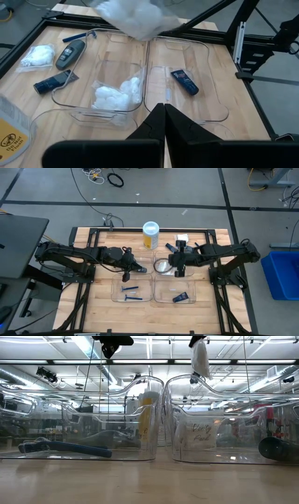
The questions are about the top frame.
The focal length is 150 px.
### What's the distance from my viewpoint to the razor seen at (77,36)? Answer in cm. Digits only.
54.2

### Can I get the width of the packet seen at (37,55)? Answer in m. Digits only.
0.090

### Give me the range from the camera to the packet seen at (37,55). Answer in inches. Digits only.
17.4

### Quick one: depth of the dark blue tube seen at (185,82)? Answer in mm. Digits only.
449

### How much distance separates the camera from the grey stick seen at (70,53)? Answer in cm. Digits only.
45.2

